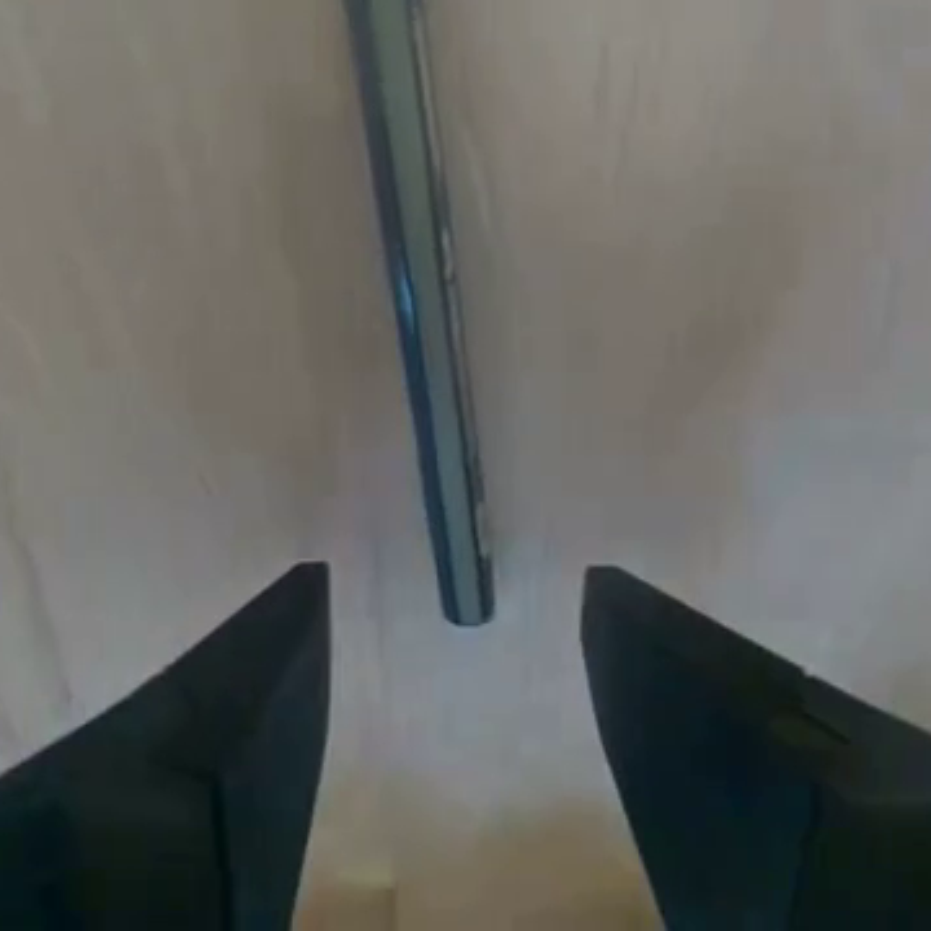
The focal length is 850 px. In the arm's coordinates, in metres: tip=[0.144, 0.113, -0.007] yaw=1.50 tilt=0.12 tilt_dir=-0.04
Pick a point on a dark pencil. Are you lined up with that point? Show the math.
Dark pencil: pixel (428, 309)
Going straight down, the gripper lands at: (479, 607)
Error right in the picture ≈ -0.007 m
Error up in the picture ≈ 0.039 m
Picture right, in the arm's axes = (cos(yaw), sin(yaw)) = (cos(1.50), sin(1.50)) = (0.071, 0.997)
Picture up, in the arm's axes = (-sin(yaw), cos(yaw)) = (-0.997, 0.071)
Move = error right * picture right + error up * picture up = -0.007 * (0.071, 0.997) + 0.039 * (-0.997, 0.071) = (-0.039, -0.004) m
New position = tip + move = (0.144, 0.113) + (-0.039, -0.004) = (0.105, 0.109) m
Distance to move = sqrt((-0.039)^2 + (-0.004)^2) = 0.039 m
Lined up (within 0.02 m)? 0.039 >= 0.02, so no
